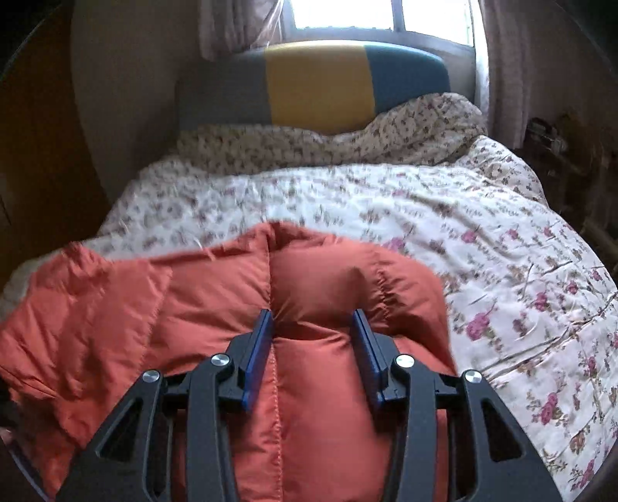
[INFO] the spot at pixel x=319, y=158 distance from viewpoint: 0.748 m.
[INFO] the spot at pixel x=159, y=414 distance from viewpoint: 0.050 m.
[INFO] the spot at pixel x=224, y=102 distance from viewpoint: 0.695 m.
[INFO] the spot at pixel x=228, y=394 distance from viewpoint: 0.063 m.
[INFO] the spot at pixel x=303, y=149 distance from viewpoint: 0.731 m.
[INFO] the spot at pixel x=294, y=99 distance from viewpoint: 0.697 m.
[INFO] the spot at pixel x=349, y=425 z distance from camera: 0.069 m.
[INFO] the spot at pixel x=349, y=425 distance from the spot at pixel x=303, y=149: 0.786 m.
